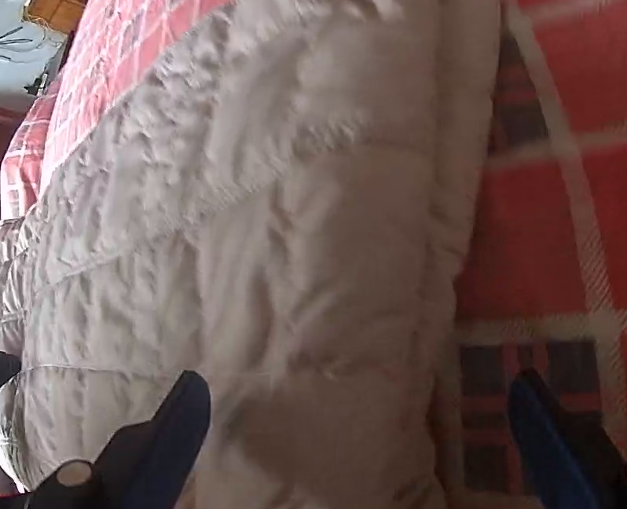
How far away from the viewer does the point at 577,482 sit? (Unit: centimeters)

About 6.9 cm

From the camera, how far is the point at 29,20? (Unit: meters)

About 2.604 m

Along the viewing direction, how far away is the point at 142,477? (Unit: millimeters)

About 82 mm

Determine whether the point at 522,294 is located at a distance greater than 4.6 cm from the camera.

Yep

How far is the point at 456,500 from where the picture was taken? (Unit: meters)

About 0.117 m

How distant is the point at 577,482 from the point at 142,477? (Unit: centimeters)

About 8.1 cm

